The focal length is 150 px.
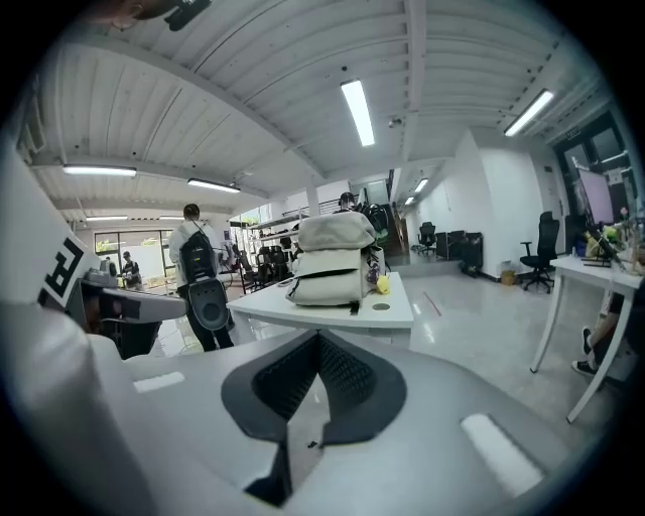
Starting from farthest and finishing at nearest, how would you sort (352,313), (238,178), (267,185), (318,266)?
(267,185) → (238,178) → (318,266) → (352,313)

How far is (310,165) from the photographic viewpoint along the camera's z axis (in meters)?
2.95

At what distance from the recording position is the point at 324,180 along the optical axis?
12.097 ft

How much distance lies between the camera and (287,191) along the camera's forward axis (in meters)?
4.07

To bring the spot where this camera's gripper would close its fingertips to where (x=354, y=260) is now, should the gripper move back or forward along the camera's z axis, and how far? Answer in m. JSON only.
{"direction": "forward", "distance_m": 0.413}

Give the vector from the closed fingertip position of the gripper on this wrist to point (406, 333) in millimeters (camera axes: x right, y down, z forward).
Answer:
(246, 161, 256)

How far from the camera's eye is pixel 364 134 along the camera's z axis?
1.75 m

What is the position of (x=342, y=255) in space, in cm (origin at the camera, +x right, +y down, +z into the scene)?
(7.8, -0.3, 55.0)

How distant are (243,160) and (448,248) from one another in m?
4.86

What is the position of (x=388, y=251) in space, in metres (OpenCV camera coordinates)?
(2.099, -0.154, 4.464)

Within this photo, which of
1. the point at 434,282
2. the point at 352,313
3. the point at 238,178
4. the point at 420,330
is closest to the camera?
the point at 352,313

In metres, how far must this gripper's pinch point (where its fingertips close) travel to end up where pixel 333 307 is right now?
0.44

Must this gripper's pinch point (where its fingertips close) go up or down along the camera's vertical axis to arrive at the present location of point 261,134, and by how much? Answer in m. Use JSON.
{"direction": "up", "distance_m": 1.999}

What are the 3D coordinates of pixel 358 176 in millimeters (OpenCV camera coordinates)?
(914, -1944, 3394)

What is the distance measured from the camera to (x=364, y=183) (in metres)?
4.71

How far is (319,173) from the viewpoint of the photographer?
3372mm

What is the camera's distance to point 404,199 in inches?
175.82

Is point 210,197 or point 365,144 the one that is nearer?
point 365,144

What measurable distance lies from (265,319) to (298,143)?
2.69 meters

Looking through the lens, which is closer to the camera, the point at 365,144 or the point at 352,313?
the point at 352,313

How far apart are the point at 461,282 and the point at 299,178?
14.280 ft

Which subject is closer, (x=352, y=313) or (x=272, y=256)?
(x=352, y=313)

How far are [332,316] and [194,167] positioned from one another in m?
3.64

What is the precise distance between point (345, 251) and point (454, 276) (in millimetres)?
3495

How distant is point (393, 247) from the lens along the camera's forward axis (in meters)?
4.47

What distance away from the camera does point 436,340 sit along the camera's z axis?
1.16 m

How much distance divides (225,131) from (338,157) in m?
2.31
